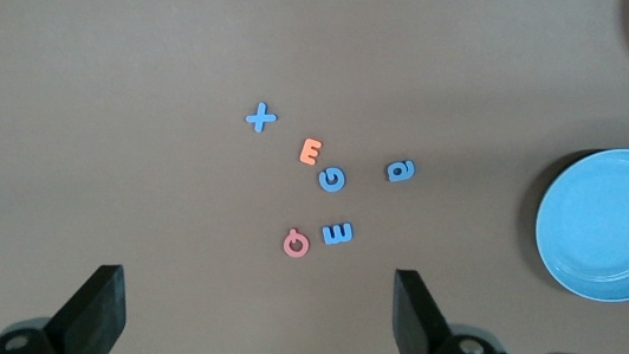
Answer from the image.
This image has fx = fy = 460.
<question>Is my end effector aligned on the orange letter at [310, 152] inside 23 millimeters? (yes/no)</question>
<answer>no</answer>
